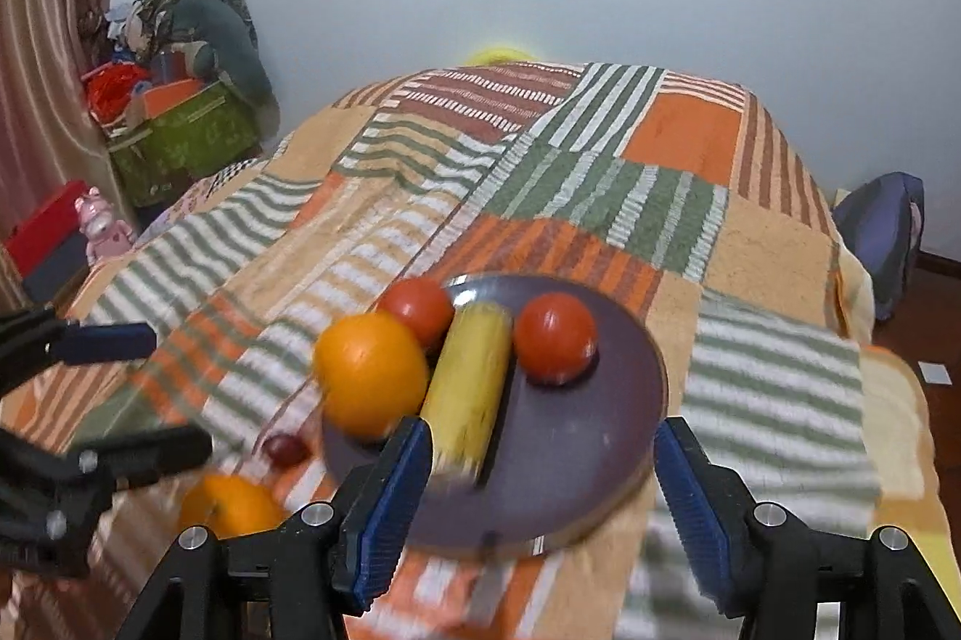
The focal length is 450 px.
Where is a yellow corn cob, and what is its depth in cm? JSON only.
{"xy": [472, 388], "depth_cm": 22.0}
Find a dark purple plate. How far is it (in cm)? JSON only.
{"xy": [596, 454], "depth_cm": 21.1}
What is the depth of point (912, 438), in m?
0.23
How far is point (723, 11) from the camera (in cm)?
92.5
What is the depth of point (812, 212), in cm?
40.2
